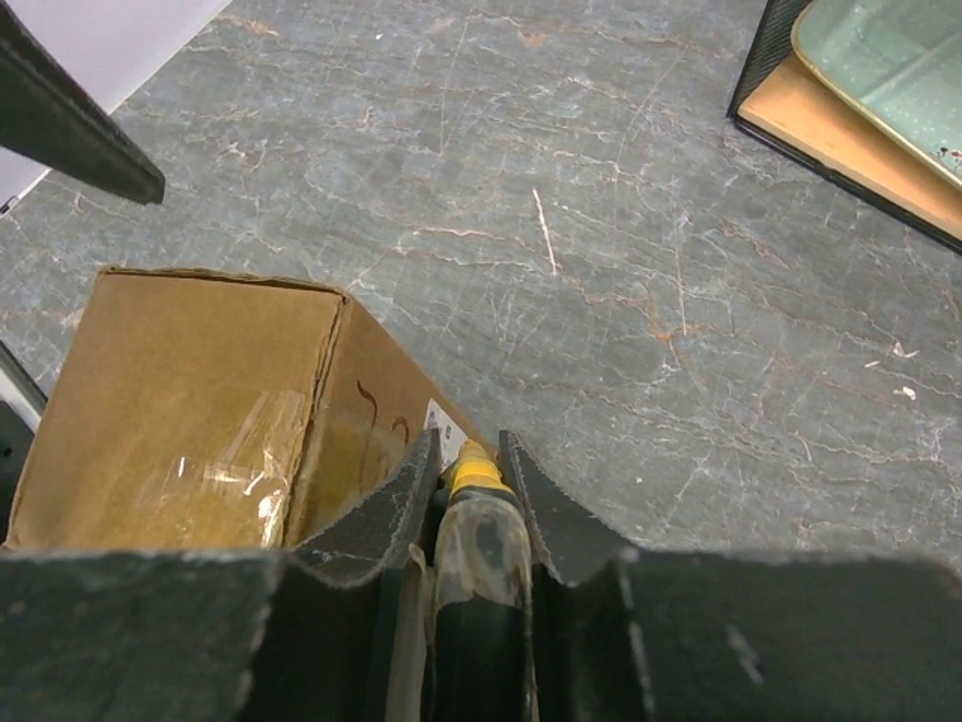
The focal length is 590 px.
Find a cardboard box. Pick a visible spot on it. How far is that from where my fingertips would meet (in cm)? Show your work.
Where the fingertips would meet: at (470, 444), depth: about 14.9 cm
Cardboard box: at (229, 412), depth: about 12.7 cm
Forward = object depth - fingertip depth = 12.7 - 14.9 = -2.2 cm
Right of the fingertips: about -5.2 cm
Down from the fingertips: about -1.0 cm
Total distance = sqrt(forward^2 + right^2 + down^2) = sqrt((-2.2)^2 + (-5.2)^2 + (-1.0)^2) = 5.7 cm
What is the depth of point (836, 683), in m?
0.030
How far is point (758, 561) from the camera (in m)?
0.034
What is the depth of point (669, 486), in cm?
32.8
